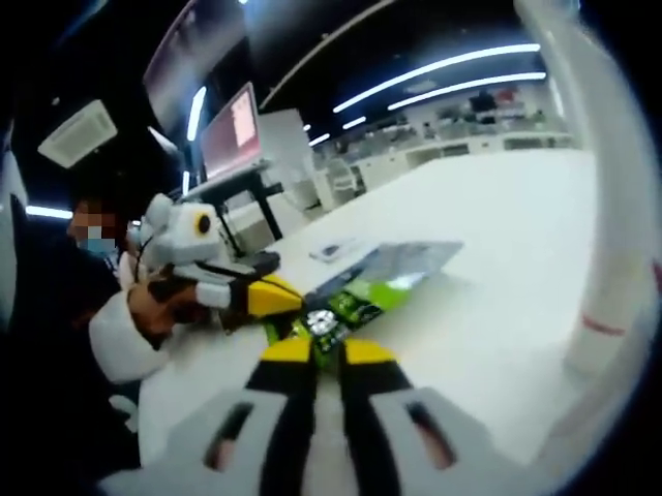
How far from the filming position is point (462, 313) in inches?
4.92

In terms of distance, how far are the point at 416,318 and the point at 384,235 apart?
6.91 inches

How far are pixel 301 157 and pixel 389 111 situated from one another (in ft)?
7.67

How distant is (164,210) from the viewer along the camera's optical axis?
0.598 feet

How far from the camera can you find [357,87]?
12.858 ft

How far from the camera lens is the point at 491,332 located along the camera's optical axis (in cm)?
9.9

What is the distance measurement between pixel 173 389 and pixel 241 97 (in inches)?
26.67

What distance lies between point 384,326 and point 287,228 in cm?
190.7

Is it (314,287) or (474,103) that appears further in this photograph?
(474,103)

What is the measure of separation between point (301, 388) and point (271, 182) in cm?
457.7

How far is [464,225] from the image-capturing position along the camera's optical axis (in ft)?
0.77

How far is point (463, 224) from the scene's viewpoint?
0.776ft

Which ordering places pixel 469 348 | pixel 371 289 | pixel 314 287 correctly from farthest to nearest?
pixel 314 287
pixel 371 289
pixel 469 348

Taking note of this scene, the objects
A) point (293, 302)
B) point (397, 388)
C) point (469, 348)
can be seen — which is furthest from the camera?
point (293, 302)

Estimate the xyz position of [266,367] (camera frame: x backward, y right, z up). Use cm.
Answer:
(-7.8, -2.7, -5.2)

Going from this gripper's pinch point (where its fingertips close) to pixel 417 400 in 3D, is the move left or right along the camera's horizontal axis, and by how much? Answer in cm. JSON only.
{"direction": "right", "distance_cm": 1.9}

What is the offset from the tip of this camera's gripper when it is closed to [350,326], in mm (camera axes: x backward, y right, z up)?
(-8, 2, 2)

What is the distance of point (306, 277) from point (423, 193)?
32.1 centimetres

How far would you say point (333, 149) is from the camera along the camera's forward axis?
4.73 m

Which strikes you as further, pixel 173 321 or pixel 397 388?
pixel 173 321

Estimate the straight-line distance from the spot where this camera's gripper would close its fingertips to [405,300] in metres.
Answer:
0.06

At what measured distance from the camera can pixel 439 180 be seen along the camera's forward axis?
1.621 feet

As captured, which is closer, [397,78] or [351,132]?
[397,78]

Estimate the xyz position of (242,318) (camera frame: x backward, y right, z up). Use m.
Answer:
(-0.220, -0.097, -0.083)

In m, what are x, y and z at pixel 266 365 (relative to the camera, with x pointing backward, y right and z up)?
(-0.080, -0.027, -0.051)

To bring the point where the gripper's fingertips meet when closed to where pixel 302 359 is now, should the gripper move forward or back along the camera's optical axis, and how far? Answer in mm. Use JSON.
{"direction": "back", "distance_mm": 41}

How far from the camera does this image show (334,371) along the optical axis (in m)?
0.12
